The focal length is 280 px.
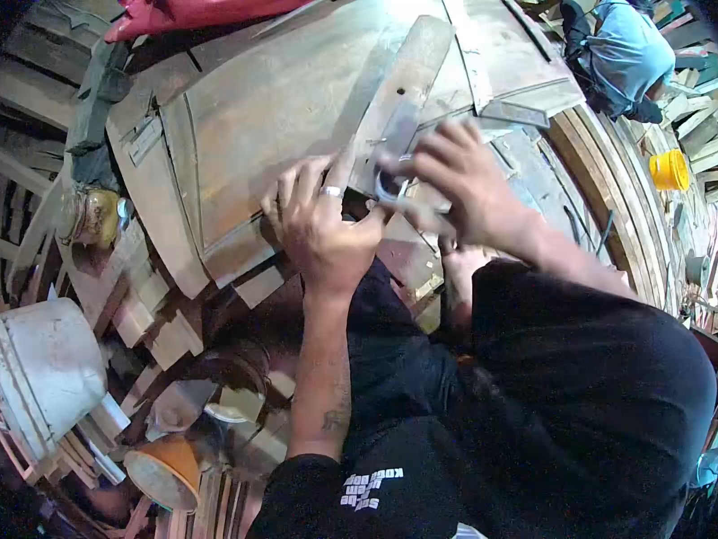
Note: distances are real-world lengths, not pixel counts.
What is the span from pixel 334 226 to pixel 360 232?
29 mm

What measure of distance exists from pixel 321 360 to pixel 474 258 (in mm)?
328

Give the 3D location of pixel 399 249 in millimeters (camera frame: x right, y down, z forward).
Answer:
(147, -74, 999)

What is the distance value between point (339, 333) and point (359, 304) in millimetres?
151

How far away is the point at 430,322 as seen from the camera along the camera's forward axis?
19.77 inches

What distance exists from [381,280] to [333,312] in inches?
7.67

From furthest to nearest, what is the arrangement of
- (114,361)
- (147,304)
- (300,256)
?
(114,361)
(147,304)
(300,256)

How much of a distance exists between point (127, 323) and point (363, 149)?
566 millimetres

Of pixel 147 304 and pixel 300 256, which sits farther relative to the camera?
pixel 147 304

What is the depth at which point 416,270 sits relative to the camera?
3.329ft

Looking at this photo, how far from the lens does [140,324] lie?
0.428 metres

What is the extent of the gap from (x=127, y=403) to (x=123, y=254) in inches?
23.98

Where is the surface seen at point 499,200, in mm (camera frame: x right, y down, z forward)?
(124, -61, 217)

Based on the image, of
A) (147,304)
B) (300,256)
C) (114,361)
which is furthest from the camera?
(114,361)

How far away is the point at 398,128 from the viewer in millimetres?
242

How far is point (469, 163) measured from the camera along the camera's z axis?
0.688 feet

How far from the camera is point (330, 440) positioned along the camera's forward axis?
301mm

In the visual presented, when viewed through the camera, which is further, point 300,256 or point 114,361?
point 114,361

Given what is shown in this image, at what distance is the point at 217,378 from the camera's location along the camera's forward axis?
674 mm

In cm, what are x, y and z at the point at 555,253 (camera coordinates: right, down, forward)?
(19.7, -1.7, 22.6)

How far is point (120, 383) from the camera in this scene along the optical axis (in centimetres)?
56.4

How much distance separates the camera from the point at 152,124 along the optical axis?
0.272 metres
